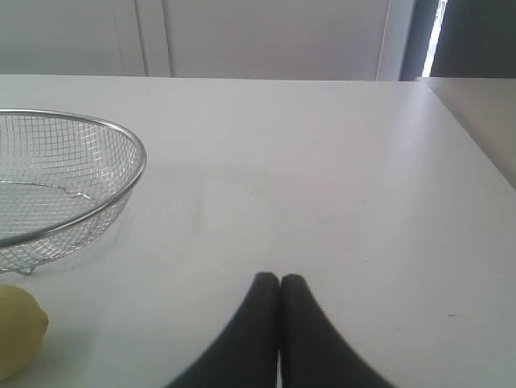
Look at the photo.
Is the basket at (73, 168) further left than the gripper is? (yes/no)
Yes.

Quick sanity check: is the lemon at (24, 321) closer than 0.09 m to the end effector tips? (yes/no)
No.

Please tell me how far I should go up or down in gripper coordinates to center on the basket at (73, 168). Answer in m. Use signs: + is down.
0.064

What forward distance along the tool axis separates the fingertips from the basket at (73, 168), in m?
0.335

